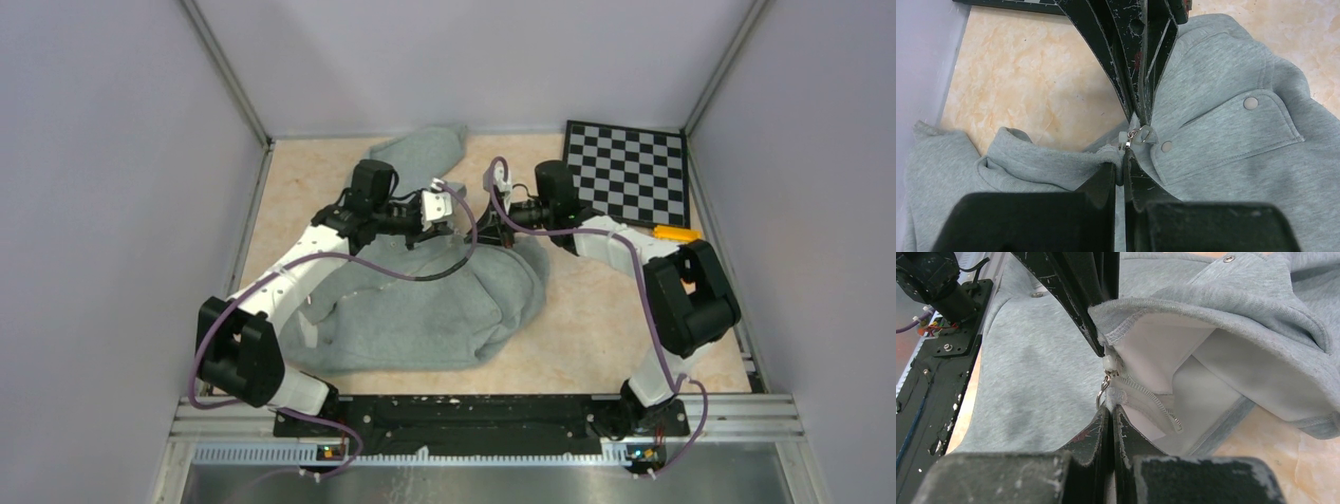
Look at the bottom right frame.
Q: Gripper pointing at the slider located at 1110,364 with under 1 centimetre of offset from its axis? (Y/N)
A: N.
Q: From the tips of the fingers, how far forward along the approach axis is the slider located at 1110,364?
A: 1.2 centimetres.
